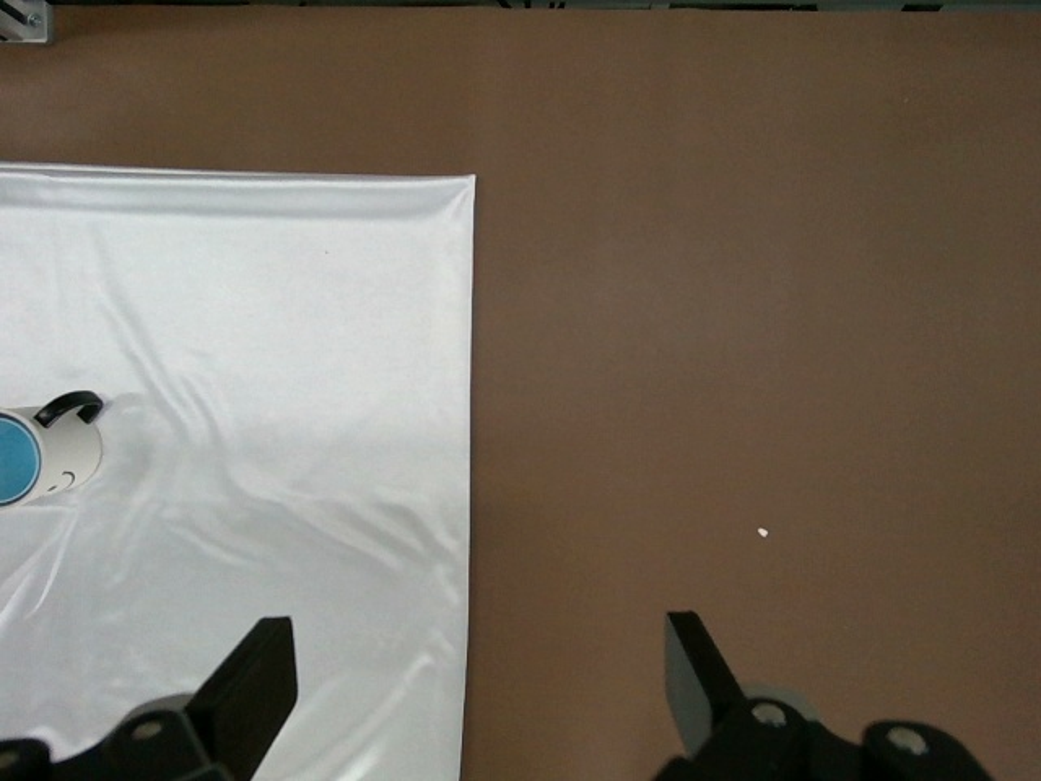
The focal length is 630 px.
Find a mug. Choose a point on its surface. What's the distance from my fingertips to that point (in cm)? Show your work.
Where the fingertips would meet: pixel (483, 622), depth ≈ 16.4 cm
Mug: pixel (64, 448), depth ≈ 58.5 cm
Ahead = object depth − fingertip depth = 58.5 − 16.4 = 42.1 cm
Right of the fingertips ≈ -42.1 cm
Down from the fingertips ≈ -0.8 cm
Distance = √(ahead² + right² + down²) = √(42.1² + (-42.1)² + (-0.8)²) = 59.5 cm
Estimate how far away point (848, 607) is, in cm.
65.4
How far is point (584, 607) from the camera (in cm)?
65.6
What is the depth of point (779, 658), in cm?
65.7
